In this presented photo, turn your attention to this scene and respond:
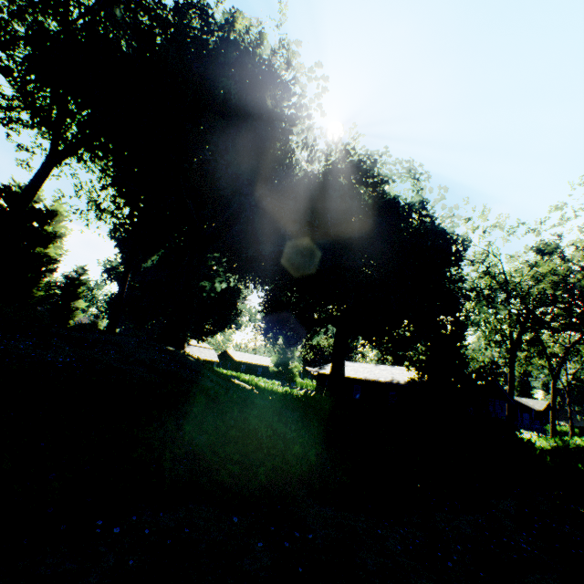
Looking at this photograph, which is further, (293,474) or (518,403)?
(518,403)

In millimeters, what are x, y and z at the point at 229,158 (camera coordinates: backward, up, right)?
(-19641, 8992, -4204)

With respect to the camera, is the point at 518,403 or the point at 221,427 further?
the point at 518,403

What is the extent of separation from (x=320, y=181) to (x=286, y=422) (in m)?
21.1

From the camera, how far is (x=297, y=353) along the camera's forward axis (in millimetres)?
78000

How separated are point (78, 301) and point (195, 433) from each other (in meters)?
58.0

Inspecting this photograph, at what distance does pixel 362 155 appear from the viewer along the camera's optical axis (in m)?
22.6

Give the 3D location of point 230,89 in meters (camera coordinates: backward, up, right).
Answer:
(-16.22, 11.23, -3.42)

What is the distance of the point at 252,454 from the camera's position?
6.52 m

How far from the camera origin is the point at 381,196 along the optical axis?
22.1m

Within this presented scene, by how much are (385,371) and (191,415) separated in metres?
34.9

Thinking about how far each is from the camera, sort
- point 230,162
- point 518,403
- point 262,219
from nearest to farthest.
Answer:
point 230,162 < point 262,219 < point 518,403

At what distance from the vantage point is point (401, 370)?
121 ft

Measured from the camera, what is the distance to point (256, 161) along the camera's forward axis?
20969 millimetres

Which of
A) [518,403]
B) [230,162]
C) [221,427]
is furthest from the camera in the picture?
[518,403]

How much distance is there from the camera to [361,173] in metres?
22.3

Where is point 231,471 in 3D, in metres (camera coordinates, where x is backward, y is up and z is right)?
(-6.38, -3.92, -1.33)

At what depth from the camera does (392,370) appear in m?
37.2

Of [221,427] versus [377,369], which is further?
[377,369]

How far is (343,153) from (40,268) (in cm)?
4501

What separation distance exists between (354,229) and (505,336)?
27157mm

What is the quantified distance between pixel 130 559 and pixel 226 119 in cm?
2213

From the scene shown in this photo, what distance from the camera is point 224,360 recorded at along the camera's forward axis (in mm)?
76625
